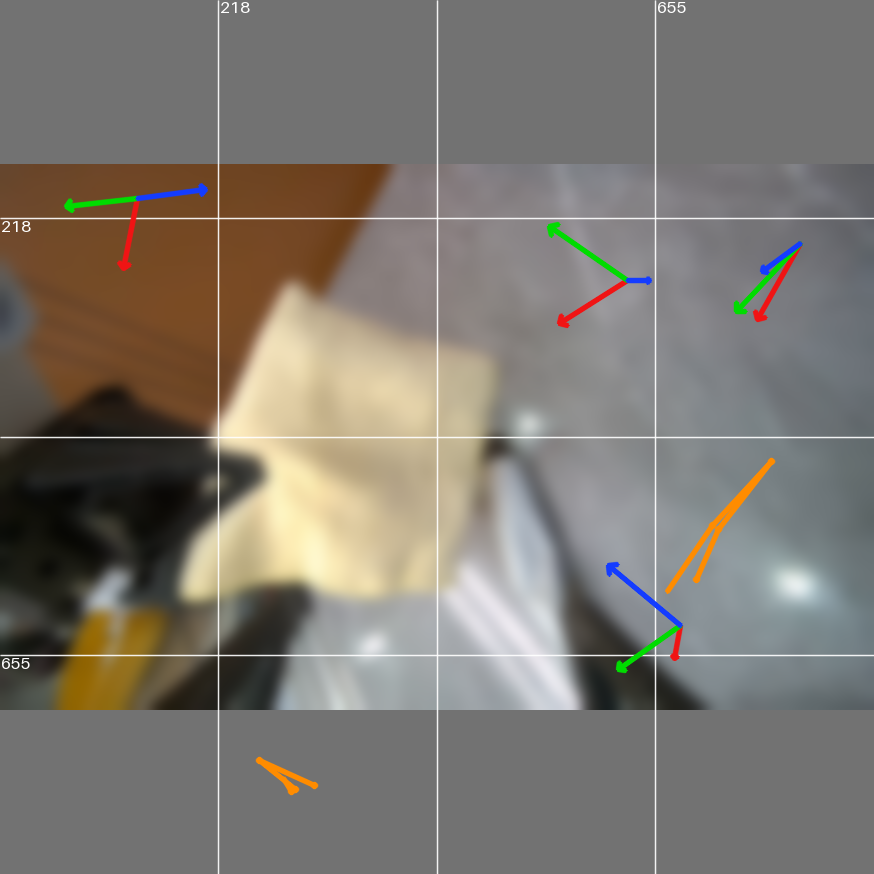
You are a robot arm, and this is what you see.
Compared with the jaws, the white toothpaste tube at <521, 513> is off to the right.
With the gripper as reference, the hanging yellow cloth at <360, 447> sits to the left.
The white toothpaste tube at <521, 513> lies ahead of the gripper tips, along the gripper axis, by 5 in.
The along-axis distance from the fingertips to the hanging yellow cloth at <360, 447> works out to 4 in.
